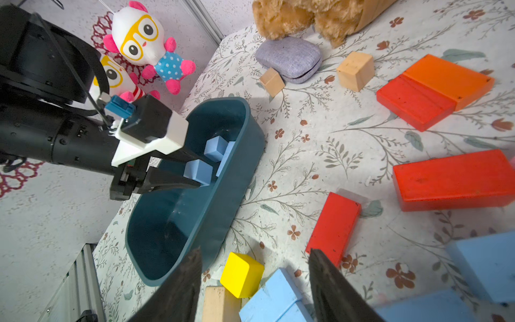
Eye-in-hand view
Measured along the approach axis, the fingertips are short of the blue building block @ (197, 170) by 6.4in.
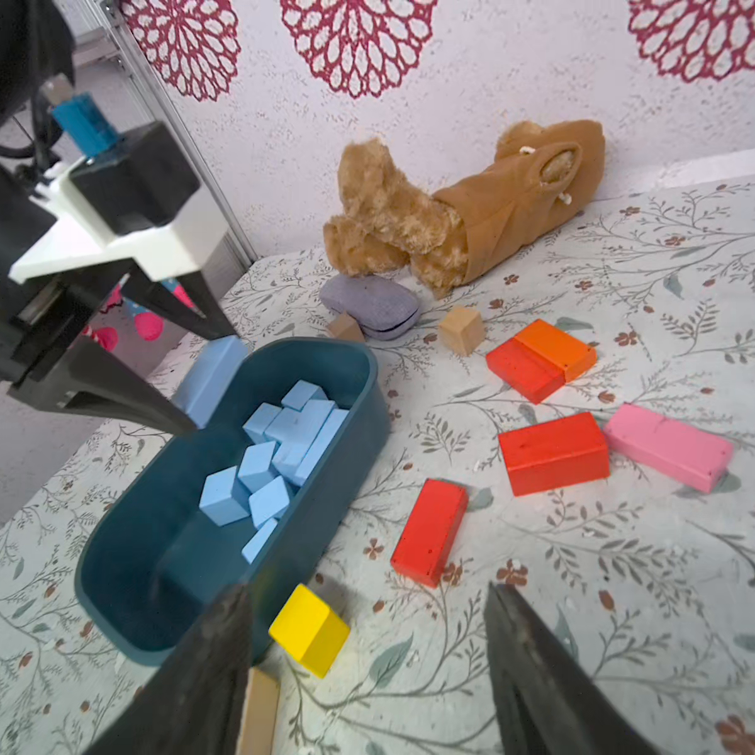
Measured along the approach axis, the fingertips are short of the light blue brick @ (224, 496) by 7.8in.
